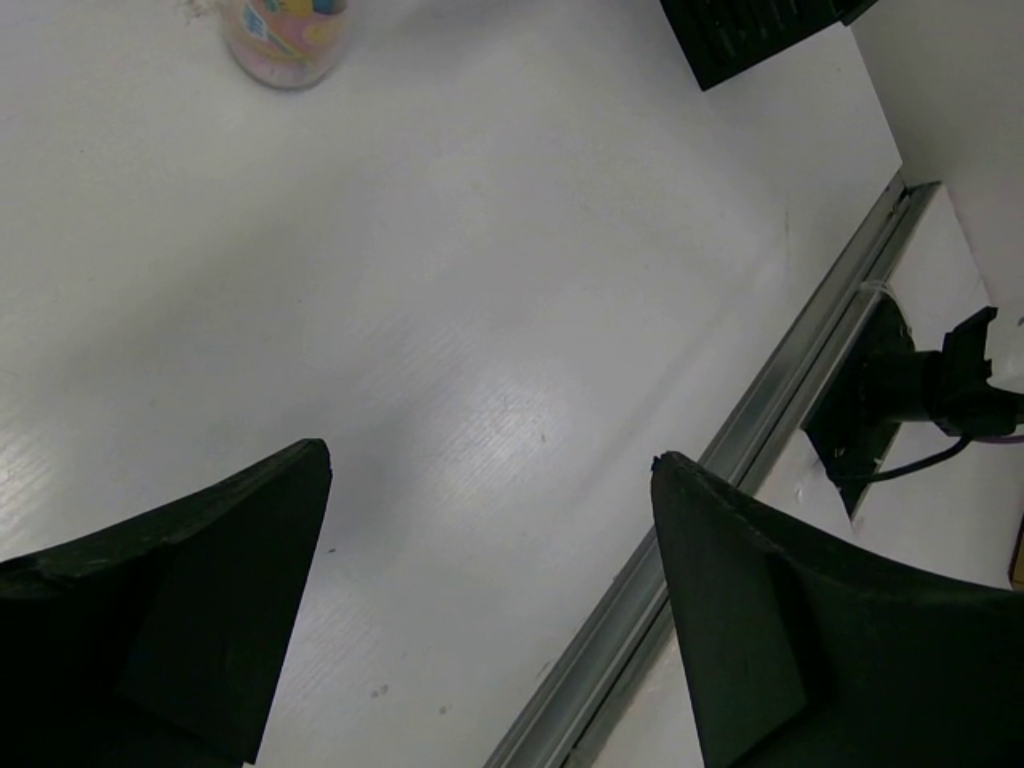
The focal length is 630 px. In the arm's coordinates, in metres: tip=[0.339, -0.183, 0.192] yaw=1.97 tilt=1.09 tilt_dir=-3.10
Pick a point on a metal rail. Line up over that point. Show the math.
Metal rail: at (754, 432)
Spot straight below the gripper: (291, 454)
Offset right in the picture: about 0.362 m
Offset up in the picture: about 0.019 m
Picture right, in the arm's axes = (cos(yaw), sin(yaw)) = (cos(1.97), sin(1.97)) = (-0.389, 0.921)
Picture up, in the arm's axes = (-sin(yaw), cos(yaw)) = (-0.921, -0.389)
Move = offset right * picture right + offset up * picture up = 0.362 * (-0.389, 0.921) + 0.019 * (-0.921, -0.389) = (-0.158, 0.326) m
Goal = tip + move = (0.339, -0.183) + (-0.158, 0.326) = (0.181, 0.143) m
Distance to move = sqrt((-0.158)^2 + 0.326^2) = 0.362 m
Lined up before moving (within 0.02 m)? 0.362 >= 0.02, so no
